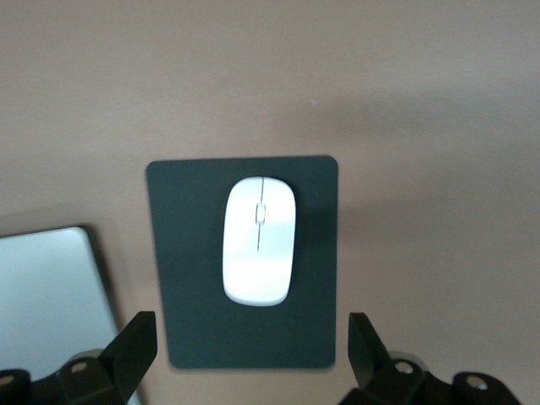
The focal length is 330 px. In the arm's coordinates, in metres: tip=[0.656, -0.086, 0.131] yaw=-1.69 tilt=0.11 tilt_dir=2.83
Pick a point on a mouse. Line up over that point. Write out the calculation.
Mouse: at (259, 239)
Where the gripper would land: (262, 255)
Error right in the image ≈ -0.003 m
Error up in the image ≈ 0.014 m
Image right, in the arm's axes = (cos(yaw), sin(yaw)) = (cos(-1.69), sin(-1.69)) = (-0.119, -0.993)
Image up, in the arm's axes = (-sin(yaw), cos(yaw)) = (0.993, -0.119)
Move = error right * image right + error up * image up = -0.003 * (-0.119, -0.993) + 0.014 * (0.993, -0.119) = (0.014, 0.001) m
New position = tip + move = (0.656, -0.086) + (0.014, 0.001) = (0.670, -0.085) m
Distance to move = sqrt(0.014^2 + 0.001^2) = 0.014 m
Lined up before moving (within 0.02 m)? 0.014 < 0.02, so yes
